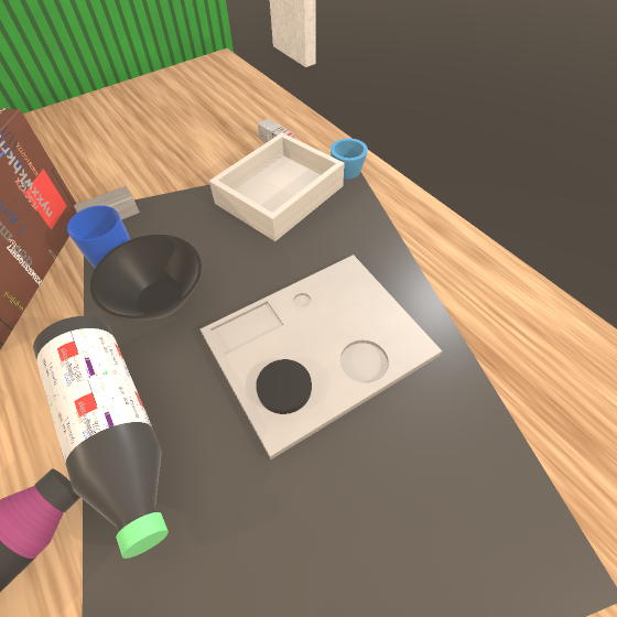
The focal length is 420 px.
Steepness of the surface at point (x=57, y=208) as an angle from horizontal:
90°
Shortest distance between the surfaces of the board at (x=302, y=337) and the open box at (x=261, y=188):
71 millimetres
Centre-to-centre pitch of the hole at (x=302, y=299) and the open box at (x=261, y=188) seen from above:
174 millimetres
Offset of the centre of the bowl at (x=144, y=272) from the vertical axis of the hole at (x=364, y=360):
217 millimetres
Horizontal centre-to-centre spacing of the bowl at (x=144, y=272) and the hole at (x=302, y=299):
147 millimetres
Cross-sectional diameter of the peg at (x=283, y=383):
48 millimetres
